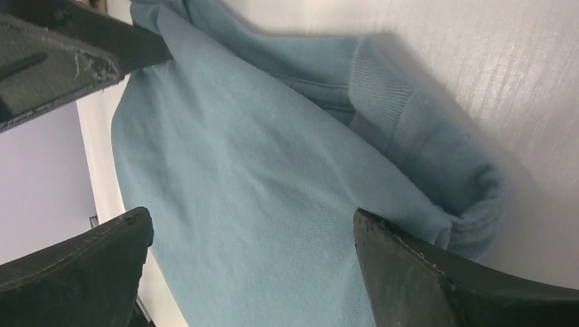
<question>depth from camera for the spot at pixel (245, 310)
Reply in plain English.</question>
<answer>Seen from the camera, the spot at pixel (245, 310) lies at a depth of 22.6 centimeters.</answer>
